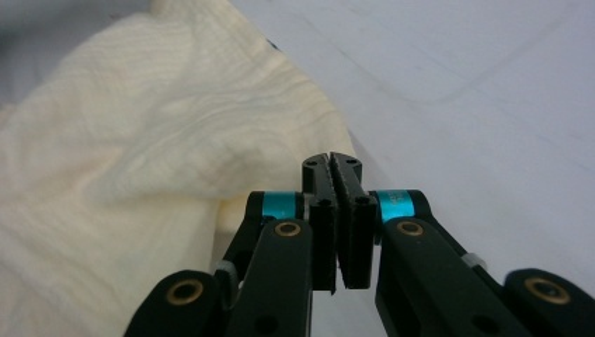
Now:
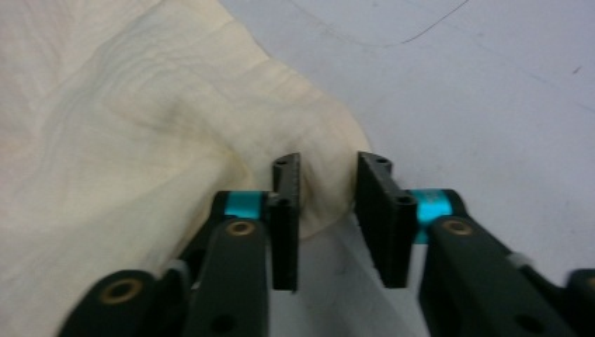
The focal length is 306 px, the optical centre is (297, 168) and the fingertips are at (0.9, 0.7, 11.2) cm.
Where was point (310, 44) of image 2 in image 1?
[366, 96]
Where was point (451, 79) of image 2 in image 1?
[474, 135]
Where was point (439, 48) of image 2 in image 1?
[467, 108]
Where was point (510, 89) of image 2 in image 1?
[520, 147]
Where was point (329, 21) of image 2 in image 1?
[381, 78]
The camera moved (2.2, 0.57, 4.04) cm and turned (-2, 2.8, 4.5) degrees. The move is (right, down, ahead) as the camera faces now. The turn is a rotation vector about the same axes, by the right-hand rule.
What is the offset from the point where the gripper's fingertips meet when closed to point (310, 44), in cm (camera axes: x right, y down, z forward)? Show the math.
Same point in image 1: (366, 96)
Lens distortion: small
Without the rotation = (366, 96) rotated by (2, -2.8, -4.5) degrees = (345, 81)
Shift in y = 81 - 44 = 37 px
Pixels from centre = 81 - 168 = -87 px
Depth = (focal length * move down - pixels from centre * move ahead) / shift = (306 * 0.57 - (-87) * 4.04) / 37 = (174.42 - (-351.48)) / 37 = 525.9 / 37 = 14.2 cm
Right of the camera = (x - centre x) * depth / focal length = (310 - 297) * 14.2 / 306 = 0.6 cm
Down from the camera = (y - centre y) * depth / focal length = (44 - 168) * 14.2 / 306 = -5.8 cm
Offset = (right, down, depth) - fingertips = (0.6, -5.8, 14.2) - (0.9, 0.7, 11.2) = (-0.3, -6.5, 3.0) cm
Between the fingers? no
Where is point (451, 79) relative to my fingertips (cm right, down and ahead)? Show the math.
Same point in image 1: (474, 135)
Lens distortion: small
Without the rotation = (474, 135) rotated by (2, -2.8, -4.5) degrees = (452, 112)
Shift in y = 112 - 79 = 33 px
Pixels from centre = 112 - 168 = -56 px
Depth = (focal length * move down - pixels from centre * move ahead) / shift = (306 * 0.57 - (-56) * 4.04) / 33 = (174.42 - (-226.24)) / 33 = 400.66 / 33 = 12.1 cm
Right of the camera = (x - centre x) * depth / focal length = (451 - 297) * 12.1 / 306 = 6.1 cm
Down from the camera = (y - centre y) * depth / focal length = (79 - 168) * 12.1 / 306 = -3.5 cm
Offset = (right, down, depth) - fingertips = (6.1, -3.5, 12.1) - (0.9, 0.7, 11.2) = (5.2, -4.2, 0.9) cm
Between the fingers? no
